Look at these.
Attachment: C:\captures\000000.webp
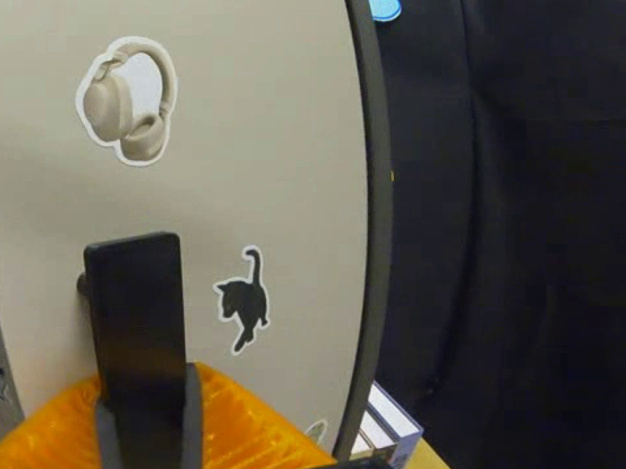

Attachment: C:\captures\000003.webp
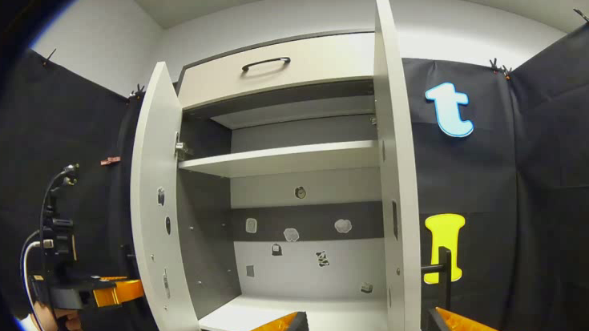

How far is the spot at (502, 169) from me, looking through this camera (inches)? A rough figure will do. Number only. 25
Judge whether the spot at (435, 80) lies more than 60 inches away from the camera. no
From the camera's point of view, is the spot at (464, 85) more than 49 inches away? no
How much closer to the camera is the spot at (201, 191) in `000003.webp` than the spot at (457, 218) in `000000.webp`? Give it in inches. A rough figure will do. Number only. 9
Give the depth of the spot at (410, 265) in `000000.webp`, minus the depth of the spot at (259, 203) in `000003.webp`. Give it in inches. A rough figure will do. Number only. 4
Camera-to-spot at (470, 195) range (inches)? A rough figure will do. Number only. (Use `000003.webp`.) 26
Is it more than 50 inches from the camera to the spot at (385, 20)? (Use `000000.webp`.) no
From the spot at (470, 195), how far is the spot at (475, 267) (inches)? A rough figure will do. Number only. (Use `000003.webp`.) 12
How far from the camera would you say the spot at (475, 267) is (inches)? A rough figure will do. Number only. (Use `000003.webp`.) 24
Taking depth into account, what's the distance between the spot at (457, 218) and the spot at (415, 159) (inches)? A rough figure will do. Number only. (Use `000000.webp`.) 7
